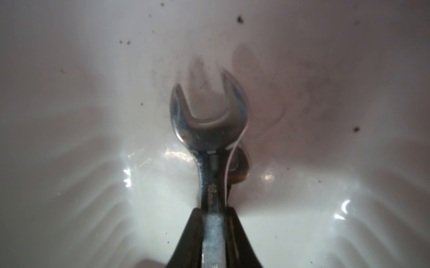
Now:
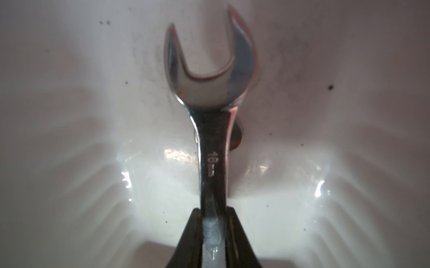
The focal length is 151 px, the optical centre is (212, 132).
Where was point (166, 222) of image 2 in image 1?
[168, 242]
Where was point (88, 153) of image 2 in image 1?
[95, 175]
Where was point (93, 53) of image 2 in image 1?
[108, 71]
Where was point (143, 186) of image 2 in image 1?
[148, 205]
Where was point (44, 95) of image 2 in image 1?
[55, 121]
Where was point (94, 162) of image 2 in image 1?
[100, 183]
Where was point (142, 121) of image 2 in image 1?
[153, 143]
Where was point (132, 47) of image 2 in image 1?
[152, 70]
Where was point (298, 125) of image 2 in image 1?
[318, 162]
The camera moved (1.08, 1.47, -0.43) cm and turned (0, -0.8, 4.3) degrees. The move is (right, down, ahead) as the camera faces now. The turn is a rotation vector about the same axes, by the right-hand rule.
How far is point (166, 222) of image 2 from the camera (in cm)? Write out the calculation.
Same point in image 1: (168, 242)
Lens distortion: small, but non-square pixels can throw off triangulation
Depth by eye: about 12.7 cm
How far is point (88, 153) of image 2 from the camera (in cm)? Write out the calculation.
Same point in image 1: (95, 175)
Lens distortion: small
With the camera's turn undone = (95, 175) rotated by (0, 0.8, -4.3) degrees = (102, 183)
Parallax in y = 183 - 153 = 30 px
Pixels from centre = 183 - 132 = 51 px
Depth = (focal length * move down - pixels from centre * move ahead) / parallax = (151 * 1.47 - 51 * (-0.43)) / 30 = (221.97 - (-21.93)) / 30 = 243.9 / 30 = 8.1 cm
